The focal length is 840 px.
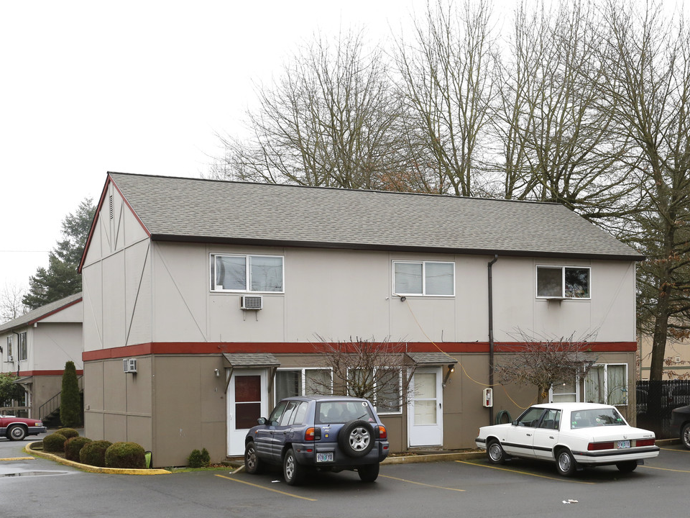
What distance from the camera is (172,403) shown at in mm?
19505

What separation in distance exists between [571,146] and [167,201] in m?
16.2

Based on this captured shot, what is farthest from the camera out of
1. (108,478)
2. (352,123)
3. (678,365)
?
(678,365)

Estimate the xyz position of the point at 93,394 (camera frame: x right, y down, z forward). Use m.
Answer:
(-7.32, 3.95, 24.54)

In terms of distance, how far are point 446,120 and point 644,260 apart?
40.1 ft

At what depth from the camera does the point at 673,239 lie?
2944 cm

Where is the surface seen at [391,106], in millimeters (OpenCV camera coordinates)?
(2117, -6939, 38220)

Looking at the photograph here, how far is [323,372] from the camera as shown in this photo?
2131 cm

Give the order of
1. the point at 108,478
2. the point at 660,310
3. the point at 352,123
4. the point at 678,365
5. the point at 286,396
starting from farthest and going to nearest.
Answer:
the point at 678,365
the point at 352,123
the point at 660,310
the point at 286,396
the point at 108,478

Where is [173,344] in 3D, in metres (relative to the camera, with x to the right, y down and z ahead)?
(-4.02, 2.00, 19.71)

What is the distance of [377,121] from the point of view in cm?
3848

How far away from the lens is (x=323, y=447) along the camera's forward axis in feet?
50.4

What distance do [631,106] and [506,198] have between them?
22.3 ft

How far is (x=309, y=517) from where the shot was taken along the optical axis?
12721 millimetres

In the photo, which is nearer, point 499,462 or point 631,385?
point 499,462

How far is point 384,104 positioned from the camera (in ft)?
126

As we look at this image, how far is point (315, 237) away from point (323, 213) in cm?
229

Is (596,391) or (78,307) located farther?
(78,307)

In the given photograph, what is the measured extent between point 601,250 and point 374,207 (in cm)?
680

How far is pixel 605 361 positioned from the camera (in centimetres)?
2411

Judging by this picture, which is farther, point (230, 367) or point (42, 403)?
point (42, 403)

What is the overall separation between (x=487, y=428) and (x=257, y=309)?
20.4ft

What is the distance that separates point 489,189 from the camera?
118 feet
